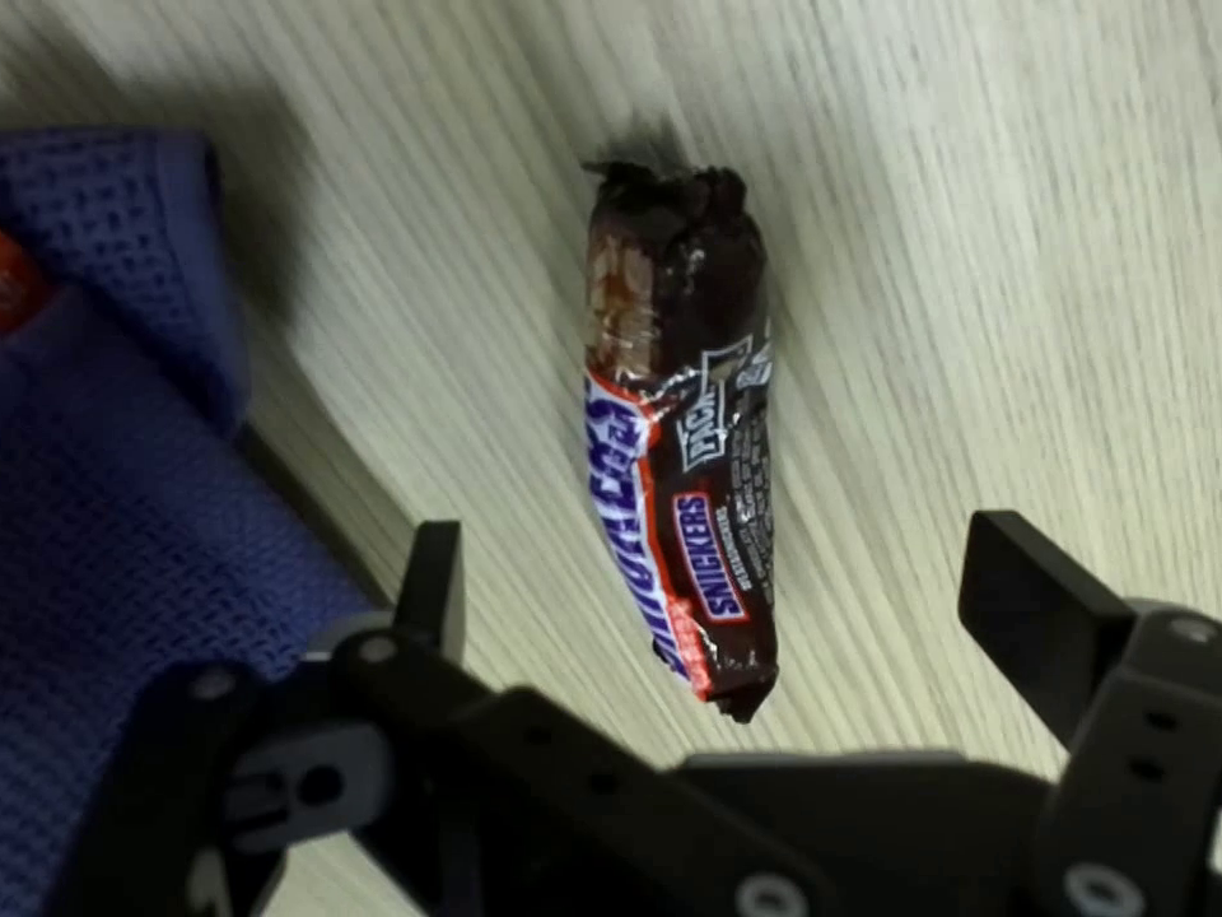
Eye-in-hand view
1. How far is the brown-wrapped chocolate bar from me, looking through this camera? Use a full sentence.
The z-distance from the camera to the brown-wrapped chocolate bar is 15.6 cm.
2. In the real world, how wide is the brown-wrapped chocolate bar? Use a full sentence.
To fit around the brown-wrapped chocolate bar, the fingers should spread 3.8 cm.
